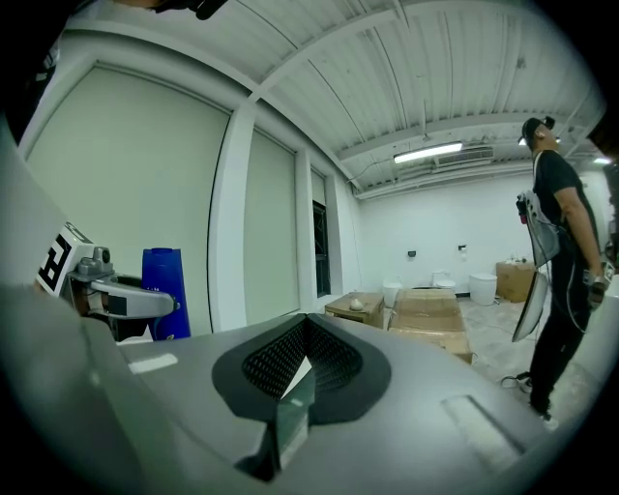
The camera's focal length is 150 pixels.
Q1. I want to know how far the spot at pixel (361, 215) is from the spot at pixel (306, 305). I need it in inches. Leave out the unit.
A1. 102.2

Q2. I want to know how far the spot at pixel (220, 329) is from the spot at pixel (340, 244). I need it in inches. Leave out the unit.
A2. 74.8

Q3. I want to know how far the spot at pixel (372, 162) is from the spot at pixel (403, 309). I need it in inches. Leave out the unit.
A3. 101.1

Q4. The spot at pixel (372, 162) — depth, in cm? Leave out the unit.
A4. 243.4

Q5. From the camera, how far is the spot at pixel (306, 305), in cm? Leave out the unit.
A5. 159.0

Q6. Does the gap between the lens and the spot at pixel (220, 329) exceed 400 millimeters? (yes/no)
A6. Yes.

